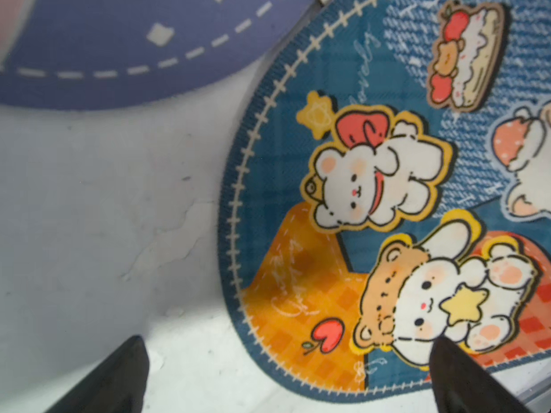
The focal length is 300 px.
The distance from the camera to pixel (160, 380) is 118 mm.
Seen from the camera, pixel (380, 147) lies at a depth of 105 mm.
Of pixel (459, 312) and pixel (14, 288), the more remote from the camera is pixel (459, 312).
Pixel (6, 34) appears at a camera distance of 73 mm.
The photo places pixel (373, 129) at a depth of 102 mm.
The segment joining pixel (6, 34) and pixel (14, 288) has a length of 65 mm.
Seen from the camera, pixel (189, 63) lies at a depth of 86 mm.
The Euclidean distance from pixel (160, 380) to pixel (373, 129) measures 115 mm.
